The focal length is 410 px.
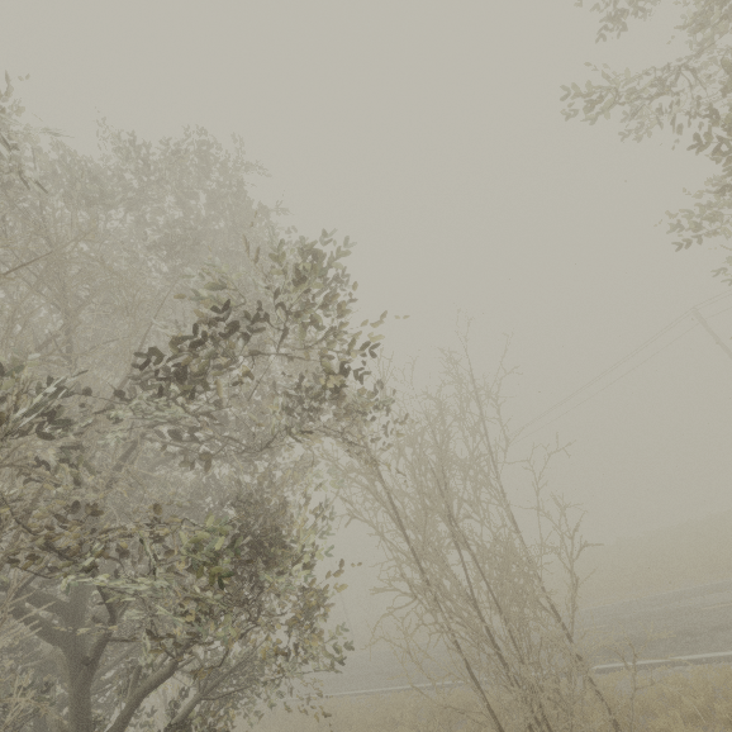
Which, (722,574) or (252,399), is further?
(722,574)

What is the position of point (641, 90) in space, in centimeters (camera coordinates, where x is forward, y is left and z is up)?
(583, -385, 385)

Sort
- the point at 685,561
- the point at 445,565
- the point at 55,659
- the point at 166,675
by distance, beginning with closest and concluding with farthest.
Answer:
the point at 166,675, the point at 55,659, the point at 445,565, the point at 685,561

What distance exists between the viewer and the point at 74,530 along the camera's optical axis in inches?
197

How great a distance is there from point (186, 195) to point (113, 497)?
304 inches

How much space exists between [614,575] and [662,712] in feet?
53.5

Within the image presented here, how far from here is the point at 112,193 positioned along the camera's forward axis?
8.61m

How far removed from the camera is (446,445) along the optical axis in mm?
10764

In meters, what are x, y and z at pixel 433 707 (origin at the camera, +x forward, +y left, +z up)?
(14.01, -2.41, -12.19)

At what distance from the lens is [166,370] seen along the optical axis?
17.9 ft

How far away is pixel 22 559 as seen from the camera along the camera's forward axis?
5.95 m

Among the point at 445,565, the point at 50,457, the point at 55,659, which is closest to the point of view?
the point at 50,457

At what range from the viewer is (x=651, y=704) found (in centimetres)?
961

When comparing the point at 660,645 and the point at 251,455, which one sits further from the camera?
the point at 660,645

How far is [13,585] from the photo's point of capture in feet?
17.4

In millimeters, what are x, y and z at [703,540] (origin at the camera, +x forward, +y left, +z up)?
(24188, -20438, -10571)

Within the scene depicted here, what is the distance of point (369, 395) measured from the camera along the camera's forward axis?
6.22 m

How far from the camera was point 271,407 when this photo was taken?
5310 mm

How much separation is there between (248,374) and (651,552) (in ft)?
101

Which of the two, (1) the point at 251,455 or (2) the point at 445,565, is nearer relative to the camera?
(1) the point at 251,455
